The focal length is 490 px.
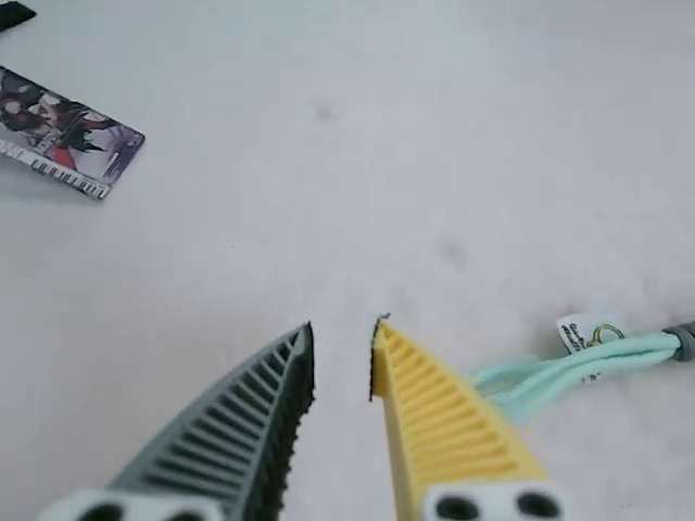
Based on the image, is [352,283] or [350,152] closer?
[352,283]

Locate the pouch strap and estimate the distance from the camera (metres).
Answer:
(565, 370), 0.183 metres

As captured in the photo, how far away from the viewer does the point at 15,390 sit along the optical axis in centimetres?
22.2

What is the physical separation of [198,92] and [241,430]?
303mm

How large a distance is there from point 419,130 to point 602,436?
0.663 feet

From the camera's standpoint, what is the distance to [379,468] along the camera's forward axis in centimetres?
19.6

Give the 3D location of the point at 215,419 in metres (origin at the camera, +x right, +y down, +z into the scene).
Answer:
(-0.026, 0.031, 0.096)

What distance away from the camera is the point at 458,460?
88 millimetres

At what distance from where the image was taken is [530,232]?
10.39 inches

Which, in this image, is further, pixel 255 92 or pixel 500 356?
pixel 255 92

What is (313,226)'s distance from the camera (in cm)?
27.0

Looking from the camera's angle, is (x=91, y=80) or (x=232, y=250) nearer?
(x=232, y=250)

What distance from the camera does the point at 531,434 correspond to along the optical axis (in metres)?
0.20

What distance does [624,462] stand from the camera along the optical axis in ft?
0.62

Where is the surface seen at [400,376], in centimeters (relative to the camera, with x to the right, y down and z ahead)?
(1.2, 2.7, 11.3)

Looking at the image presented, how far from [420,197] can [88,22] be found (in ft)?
1.07

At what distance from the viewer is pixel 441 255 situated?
0.842ft

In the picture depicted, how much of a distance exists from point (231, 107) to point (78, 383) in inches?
7.80
